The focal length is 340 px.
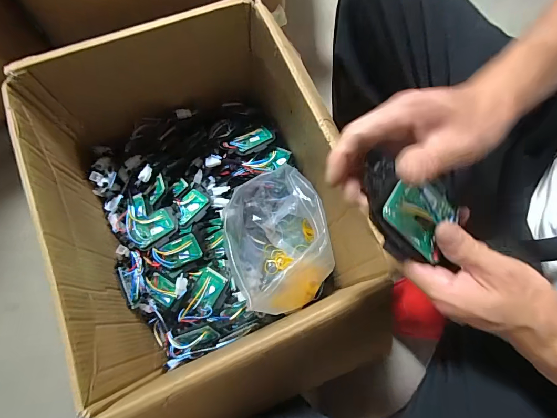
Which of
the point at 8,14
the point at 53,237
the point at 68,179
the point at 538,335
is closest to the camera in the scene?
the point at 538,335

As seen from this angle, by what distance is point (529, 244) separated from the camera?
0.331 metres

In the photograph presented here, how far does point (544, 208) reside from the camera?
0.370 metres

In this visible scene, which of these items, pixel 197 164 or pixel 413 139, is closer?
pixel 413 139

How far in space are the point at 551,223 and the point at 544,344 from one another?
0.501 feet

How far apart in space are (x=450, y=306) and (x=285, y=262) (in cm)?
42.4

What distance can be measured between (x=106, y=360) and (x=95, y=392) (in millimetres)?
52

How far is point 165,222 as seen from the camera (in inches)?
26.25

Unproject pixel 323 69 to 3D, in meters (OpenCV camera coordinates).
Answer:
(0.118, -0.365, 0.894)

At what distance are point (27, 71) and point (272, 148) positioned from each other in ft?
1.450

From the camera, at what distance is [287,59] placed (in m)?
0.518

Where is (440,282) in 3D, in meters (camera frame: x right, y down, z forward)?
(0.132, 0.060, 0.280)

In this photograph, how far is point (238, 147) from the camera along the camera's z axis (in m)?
0.708

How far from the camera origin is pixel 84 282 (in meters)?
0.494

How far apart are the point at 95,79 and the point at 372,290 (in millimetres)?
558

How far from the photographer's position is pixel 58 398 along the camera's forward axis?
31.95 inches

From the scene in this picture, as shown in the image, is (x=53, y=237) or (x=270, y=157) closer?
(x=53, y=237)

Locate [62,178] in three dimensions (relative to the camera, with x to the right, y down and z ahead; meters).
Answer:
(-0.365, -0.051, 0.570)

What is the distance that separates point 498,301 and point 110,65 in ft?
2.059

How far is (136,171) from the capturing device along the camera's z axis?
70.9cm

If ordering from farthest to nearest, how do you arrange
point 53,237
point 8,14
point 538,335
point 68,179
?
1. point 8,14
2. point 68,179
3. point 53,237
4. point 538,335

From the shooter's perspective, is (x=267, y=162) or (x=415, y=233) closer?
(x=415, y=233)

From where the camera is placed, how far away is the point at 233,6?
0.553 meters
